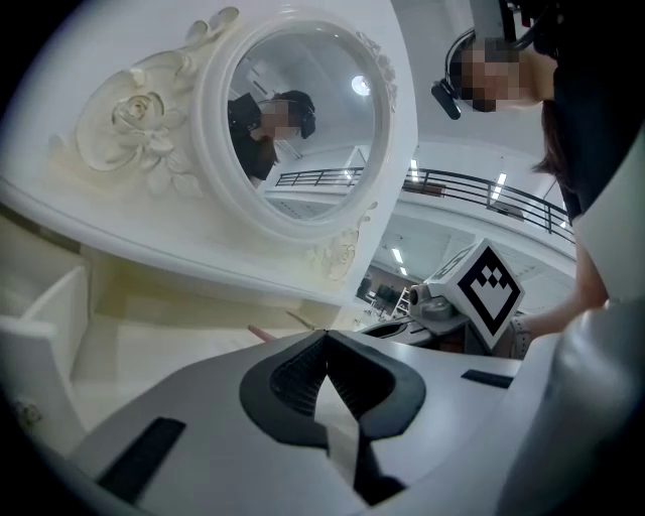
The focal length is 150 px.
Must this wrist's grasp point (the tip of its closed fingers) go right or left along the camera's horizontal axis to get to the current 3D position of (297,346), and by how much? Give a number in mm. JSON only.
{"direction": "left", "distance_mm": 24}

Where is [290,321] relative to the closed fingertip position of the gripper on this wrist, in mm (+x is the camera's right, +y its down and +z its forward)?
(-84, 82, 199)

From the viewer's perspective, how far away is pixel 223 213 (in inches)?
6.84

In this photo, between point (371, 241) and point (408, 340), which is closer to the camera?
point (408, 340)

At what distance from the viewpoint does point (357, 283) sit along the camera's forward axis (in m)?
0.566

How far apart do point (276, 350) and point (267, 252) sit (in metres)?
0.201

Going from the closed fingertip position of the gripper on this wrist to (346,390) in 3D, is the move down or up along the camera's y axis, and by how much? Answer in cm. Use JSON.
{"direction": "down", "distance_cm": 3.1}

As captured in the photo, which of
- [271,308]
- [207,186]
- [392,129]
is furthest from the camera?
[392,129]

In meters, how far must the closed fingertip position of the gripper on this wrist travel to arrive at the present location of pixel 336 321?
0.241

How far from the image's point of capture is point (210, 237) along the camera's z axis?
6.71 inches

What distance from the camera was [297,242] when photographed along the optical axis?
0.998 feet

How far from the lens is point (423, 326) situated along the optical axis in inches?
4.44

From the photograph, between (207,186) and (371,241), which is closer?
(207,186)

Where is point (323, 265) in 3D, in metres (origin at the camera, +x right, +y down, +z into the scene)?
(-0.008, 0.018, 0.403)

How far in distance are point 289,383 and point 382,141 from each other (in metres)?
0.625

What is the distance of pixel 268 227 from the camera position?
0.231 m

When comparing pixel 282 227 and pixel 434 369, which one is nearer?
pixel 434 369

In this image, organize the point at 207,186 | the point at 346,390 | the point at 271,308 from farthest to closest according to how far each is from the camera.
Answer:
the point at 271,308
the point at 207,186
the point at 346,390

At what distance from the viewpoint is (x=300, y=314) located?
35.5 centimetres

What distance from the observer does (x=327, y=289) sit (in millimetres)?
429

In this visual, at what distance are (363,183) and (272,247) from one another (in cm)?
36.2

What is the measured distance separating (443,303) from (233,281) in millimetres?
199

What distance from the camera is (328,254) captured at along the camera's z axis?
0.407 metres

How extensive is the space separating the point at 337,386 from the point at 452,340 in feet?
0.315

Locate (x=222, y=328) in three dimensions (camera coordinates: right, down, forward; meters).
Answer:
(-0.144, 0.096, 0.177)

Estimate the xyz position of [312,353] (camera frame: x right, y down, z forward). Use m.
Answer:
(-0.008, 0.056, 0.081)

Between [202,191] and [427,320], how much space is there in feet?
0.913
